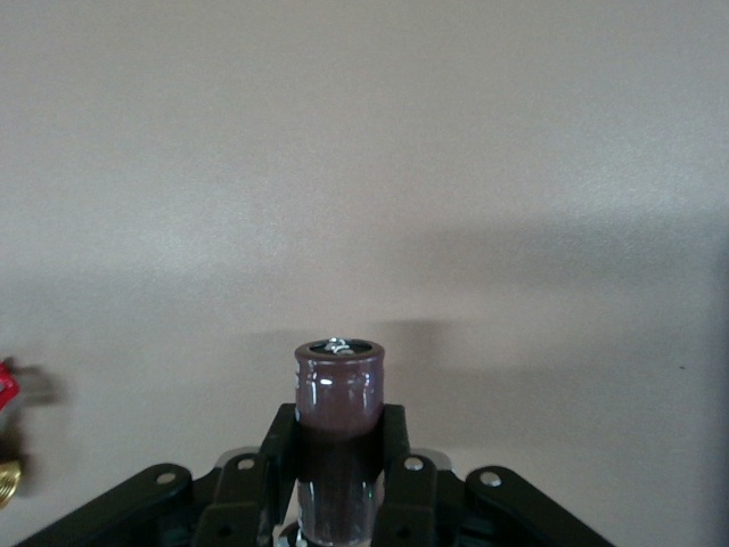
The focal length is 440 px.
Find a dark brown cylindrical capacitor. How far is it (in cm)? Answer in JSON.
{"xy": [340, 375], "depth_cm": 12.9}
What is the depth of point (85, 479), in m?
0.236
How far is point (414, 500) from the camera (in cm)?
9.8
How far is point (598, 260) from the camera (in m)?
0.204
